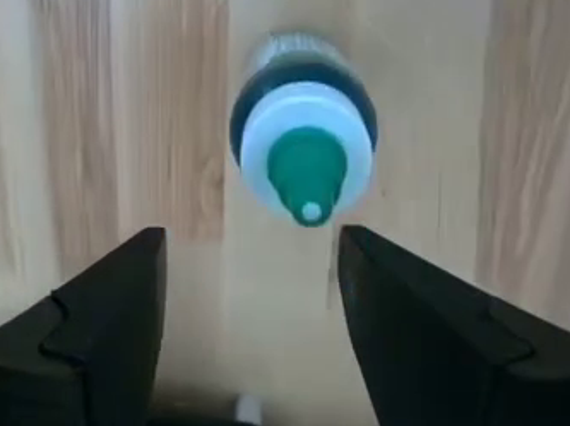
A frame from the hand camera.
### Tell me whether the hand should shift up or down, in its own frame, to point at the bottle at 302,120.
You'd move up.

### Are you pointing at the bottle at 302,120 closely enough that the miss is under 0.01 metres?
Nope

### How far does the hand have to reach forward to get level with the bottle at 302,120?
Still 12 millimetres.

